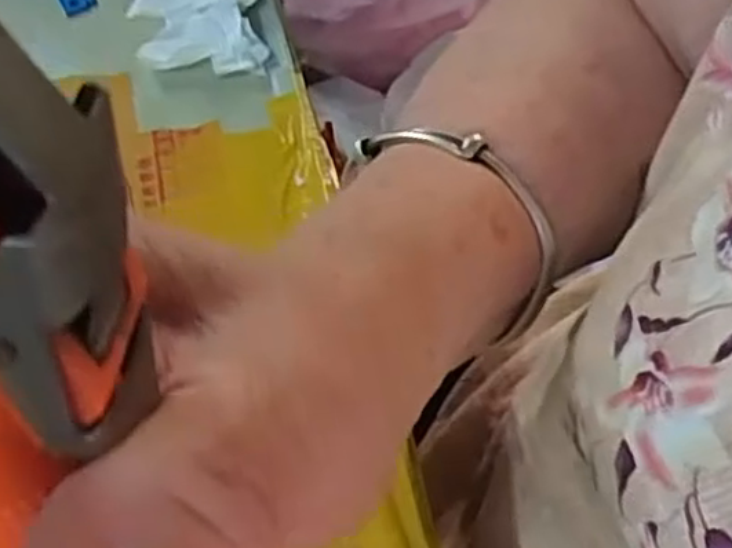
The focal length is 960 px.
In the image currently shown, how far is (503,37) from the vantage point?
0.912ft

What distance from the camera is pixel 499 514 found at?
0.346 m

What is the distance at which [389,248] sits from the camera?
19.9 cm

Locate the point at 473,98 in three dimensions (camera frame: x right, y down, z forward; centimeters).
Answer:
(2.9, -4.8, 26.1)

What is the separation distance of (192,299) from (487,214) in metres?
0.096

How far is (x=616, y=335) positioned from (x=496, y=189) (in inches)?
2.14

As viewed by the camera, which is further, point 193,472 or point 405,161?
point 405,161

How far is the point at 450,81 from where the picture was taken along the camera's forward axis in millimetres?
272

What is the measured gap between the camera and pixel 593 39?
274mm

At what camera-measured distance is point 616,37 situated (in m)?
0.275

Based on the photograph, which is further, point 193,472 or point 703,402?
point 703,402

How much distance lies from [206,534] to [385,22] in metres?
0.718

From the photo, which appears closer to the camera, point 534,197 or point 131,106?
point 534,197

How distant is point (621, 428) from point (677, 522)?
0.068ft

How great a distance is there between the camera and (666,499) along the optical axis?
17.5 cm

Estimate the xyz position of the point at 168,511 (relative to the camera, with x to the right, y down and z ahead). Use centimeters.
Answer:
(-2.0, 2.4, 9.9)

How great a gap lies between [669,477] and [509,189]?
84 mm

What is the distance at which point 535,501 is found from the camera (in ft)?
0.864

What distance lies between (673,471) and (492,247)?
0.064 m

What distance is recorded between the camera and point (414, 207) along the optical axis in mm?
214

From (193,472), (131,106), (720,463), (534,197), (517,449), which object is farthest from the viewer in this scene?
(131,106)

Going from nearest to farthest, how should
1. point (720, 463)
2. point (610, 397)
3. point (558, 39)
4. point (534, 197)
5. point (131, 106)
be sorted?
point (720, 463) → point (610, 397) → point (534, 197) → point (558, 39) → point (131, 106)

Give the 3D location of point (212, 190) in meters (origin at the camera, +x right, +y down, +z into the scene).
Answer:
(-0.061, -0.034, 0.384)
